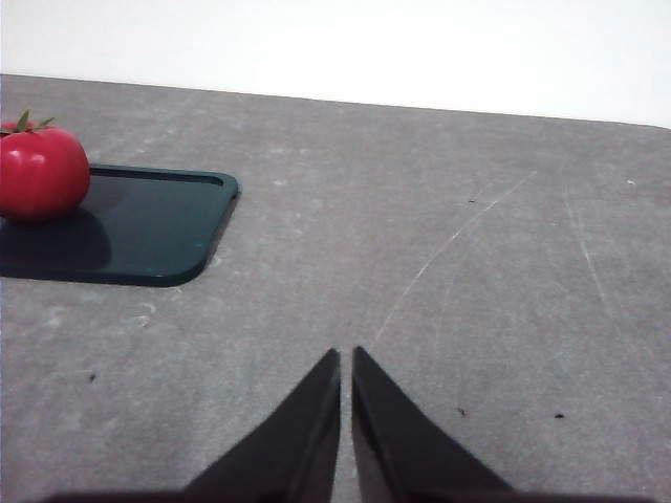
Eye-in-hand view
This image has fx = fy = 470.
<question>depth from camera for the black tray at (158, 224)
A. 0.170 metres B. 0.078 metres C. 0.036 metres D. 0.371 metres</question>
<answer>D.</answer>
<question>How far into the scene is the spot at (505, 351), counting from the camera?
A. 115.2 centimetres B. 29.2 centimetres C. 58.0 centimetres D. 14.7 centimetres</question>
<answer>B.</answer>
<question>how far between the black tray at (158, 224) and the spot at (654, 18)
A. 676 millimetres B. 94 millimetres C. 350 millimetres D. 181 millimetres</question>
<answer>A.</answer>
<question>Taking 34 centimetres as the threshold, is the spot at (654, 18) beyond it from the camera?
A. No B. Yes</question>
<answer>B.</answer>
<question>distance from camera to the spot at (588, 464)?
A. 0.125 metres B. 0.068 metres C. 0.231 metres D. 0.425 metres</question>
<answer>C.</answer>
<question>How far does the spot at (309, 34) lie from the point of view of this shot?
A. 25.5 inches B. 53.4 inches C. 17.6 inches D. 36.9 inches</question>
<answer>A.</answer>
